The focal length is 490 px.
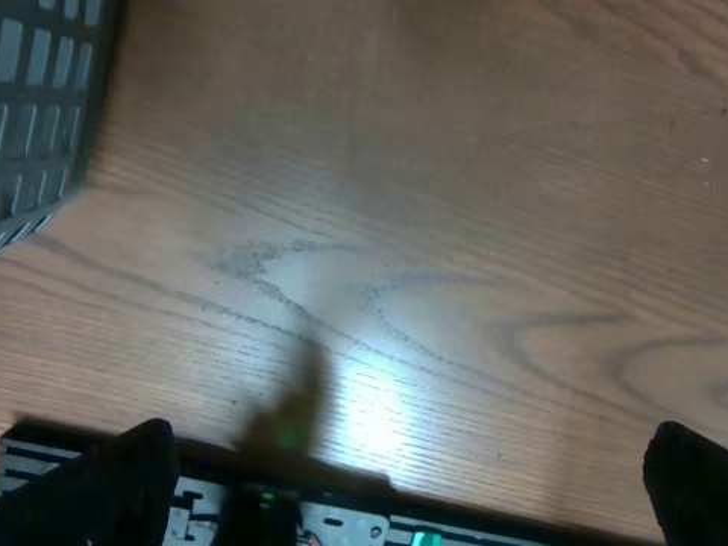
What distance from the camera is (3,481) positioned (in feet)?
1.285

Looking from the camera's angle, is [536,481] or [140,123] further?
[536,481]

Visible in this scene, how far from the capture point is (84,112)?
31.7 centimetres

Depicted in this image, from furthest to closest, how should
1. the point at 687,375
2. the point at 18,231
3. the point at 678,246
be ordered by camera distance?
the point at 687,375, the point at 678,246, the point at 18,231

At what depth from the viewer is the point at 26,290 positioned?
377 millimetres

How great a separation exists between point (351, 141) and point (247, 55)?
0.086 metres

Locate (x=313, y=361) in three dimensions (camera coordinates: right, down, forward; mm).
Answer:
(-39, 69, 387)

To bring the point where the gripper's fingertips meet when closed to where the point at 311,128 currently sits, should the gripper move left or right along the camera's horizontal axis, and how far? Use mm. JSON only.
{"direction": "left", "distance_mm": 43}

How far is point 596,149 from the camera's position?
34.1cm

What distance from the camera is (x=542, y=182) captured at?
0.348 m

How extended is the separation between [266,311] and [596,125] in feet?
0.907

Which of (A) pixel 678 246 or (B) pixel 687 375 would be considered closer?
(A) pixel 678 246

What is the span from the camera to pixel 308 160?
13.69 inches

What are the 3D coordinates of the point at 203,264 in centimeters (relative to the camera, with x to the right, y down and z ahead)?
(-11.5, -0.6, 36.9)

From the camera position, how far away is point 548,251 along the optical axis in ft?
1.184

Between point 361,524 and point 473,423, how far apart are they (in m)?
0.122

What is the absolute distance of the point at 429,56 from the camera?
12.91 inches

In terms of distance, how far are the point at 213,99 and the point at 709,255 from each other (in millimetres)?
384

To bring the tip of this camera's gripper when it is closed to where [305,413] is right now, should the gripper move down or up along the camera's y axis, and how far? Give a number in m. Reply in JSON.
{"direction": "down", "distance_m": 0.078}

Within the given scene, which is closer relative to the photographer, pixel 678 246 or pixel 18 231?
pixel 18 231

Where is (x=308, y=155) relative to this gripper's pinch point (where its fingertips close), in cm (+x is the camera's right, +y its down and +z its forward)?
(-4.5, -11.6, 25.2)

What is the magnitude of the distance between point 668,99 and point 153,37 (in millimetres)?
353

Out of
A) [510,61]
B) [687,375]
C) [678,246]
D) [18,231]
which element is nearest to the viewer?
[18,231]

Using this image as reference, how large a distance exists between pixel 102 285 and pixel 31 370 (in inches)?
3.59

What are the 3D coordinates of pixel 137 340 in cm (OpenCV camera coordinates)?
(-16.9, 5.1, 38.5)

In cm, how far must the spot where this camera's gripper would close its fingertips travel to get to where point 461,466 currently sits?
35.0

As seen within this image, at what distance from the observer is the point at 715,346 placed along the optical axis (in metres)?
0.379
